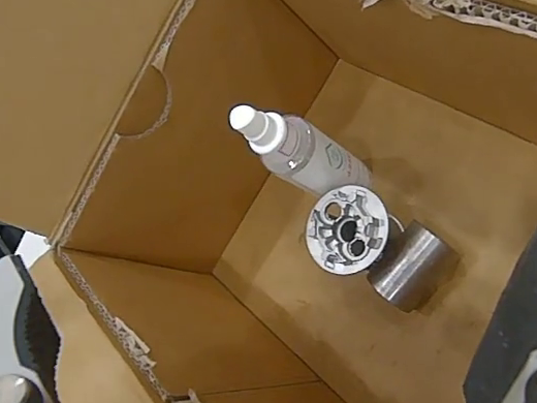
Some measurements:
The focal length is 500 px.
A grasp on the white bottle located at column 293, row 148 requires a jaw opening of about 3.7 cm.
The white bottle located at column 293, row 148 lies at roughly 29.3 cm from the camera.
